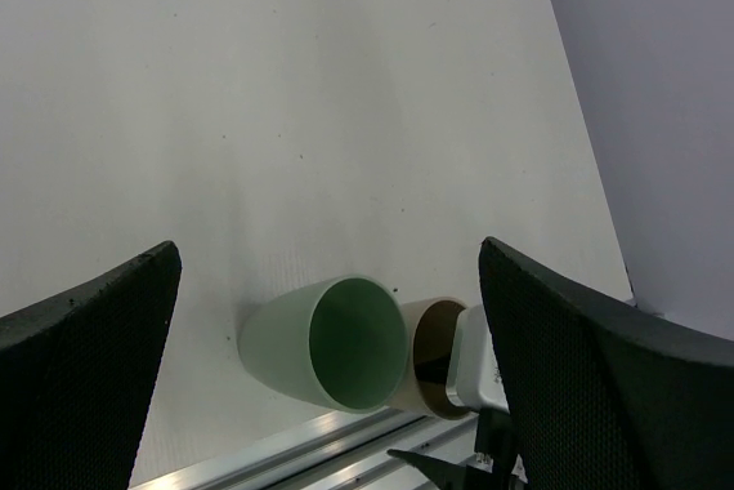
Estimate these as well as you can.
How far does the beige cup @ x=429, y=319 sit from the gripper fingertips? Tell me briefly.
Approximately 23.4 cm.
fingertips—the mint cup @ x=326, y=344 distance? Answer in a sentence.
Distance is 23.0 cm.
